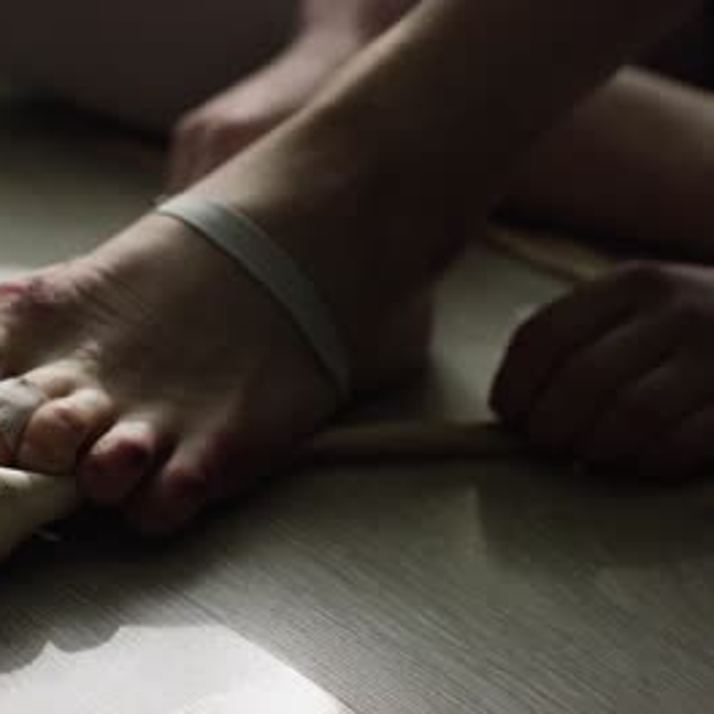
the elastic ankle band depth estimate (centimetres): 87
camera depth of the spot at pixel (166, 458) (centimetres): 83
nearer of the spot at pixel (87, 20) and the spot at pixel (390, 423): spot at pixel (390, 423)
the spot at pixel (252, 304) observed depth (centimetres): 87
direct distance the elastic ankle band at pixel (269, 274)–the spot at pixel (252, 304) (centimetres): 1
